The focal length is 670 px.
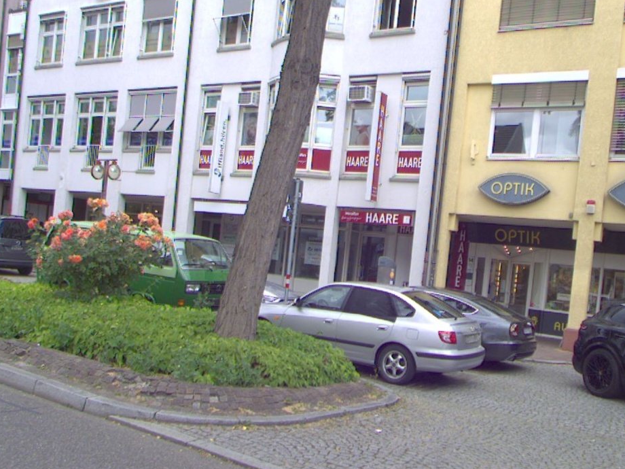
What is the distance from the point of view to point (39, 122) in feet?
101

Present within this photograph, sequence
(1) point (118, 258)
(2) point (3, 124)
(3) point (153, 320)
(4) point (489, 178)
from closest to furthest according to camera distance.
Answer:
(3) point (153, 320) < (1) point (118, 258) < (4) point (489, 178) < (2) point (3, 124)

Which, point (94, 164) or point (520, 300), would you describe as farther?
point (94, 164)

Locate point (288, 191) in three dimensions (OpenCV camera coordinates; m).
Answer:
(-0.28, -0.49, 8.20)

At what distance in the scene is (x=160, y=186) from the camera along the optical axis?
2546 centimetres

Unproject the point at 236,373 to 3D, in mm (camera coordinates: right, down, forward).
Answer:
(-797, 1431, 7168)

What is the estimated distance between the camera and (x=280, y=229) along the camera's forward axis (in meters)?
8.27

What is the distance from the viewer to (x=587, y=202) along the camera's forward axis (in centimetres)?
1634

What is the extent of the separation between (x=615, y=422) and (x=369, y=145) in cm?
1296

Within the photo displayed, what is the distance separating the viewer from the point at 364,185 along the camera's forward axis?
20.3 metres

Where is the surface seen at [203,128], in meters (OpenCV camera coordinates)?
(-3.84, -3.60, 24.71)

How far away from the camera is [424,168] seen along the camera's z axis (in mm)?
19085

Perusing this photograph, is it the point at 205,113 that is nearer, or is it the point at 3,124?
the point at 205,113

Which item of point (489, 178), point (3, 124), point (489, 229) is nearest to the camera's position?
point (489, 178)

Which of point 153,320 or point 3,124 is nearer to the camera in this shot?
point 153,320

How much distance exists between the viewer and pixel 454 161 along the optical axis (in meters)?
18.6

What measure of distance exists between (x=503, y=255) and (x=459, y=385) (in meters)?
10.9

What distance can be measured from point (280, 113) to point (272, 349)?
268 centimetres

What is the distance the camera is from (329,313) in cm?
1079

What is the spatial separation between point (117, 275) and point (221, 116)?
46.6ft

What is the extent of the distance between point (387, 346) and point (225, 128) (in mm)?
14754

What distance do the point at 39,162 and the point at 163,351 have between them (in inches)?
990

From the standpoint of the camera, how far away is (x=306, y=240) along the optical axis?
2610 cm
